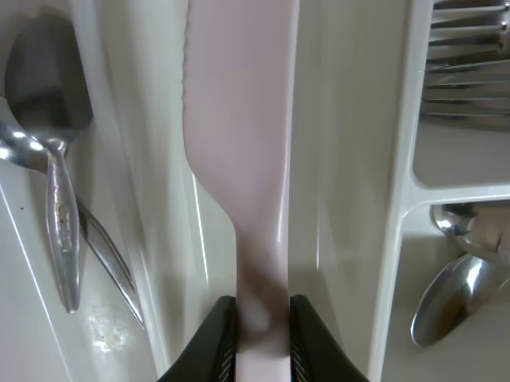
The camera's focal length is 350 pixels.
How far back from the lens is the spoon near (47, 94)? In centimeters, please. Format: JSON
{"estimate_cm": 12.3}
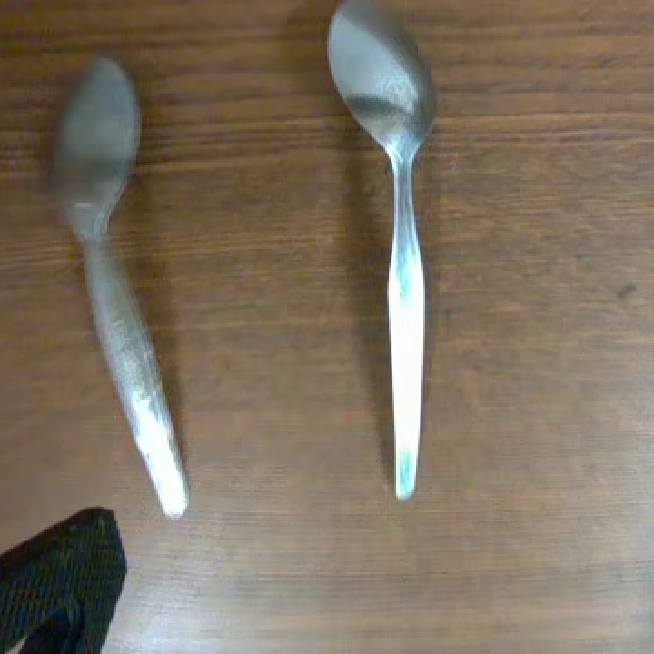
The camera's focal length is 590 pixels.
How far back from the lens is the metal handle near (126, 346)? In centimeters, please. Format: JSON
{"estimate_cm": 16.9}
